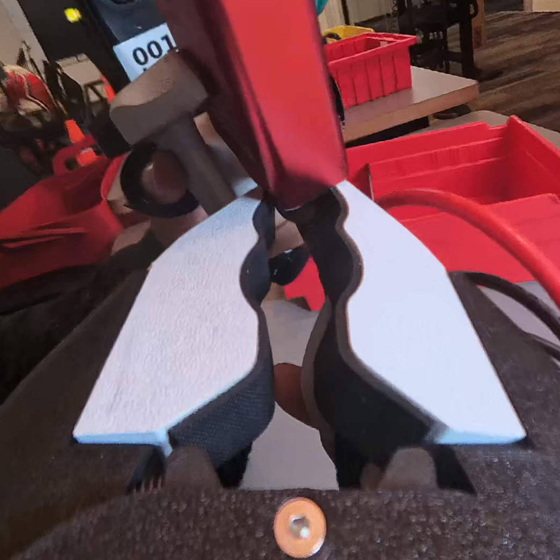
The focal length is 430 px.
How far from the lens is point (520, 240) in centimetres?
12.0

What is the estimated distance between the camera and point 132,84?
0.123 m

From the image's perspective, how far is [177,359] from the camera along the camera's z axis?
0.255ft

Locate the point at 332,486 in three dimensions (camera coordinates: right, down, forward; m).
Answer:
(0.039, 0.142, 0.328)

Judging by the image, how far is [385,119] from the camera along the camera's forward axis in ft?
2.573

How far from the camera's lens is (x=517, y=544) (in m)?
0.051

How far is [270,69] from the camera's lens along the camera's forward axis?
8.8cm

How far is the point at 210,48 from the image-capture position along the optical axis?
0.087 meters

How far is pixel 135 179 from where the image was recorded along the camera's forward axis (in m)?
0.167

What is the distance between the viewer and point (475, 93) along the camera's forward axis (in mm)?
796

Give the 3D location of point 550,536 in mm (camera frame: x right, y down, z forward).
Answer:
(32, 30, 54)
